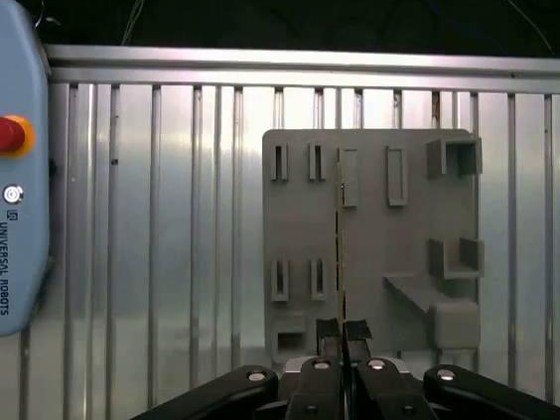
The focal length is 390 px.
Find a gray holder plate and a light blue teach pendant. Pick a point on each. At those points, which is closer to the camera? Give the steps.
Gray holder plate: pixel (407, 242), depth ≈ 38.6 cm
Light blue teach pendant: pixel (20, 231), depth ≈ 33.4 cm
Compare the depths: 33.4 < 38.6
Closer: light blue teach pendant
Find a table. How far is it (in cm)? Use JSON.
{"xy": [150, 242], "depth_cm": 38.0}
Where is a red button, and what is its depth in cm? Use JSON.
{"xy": [11, 135], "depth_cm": 31.8}
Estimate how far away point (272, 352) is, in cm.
34.3
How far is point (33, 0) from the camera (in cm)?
117.8
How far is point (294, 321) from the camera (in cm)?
35.8
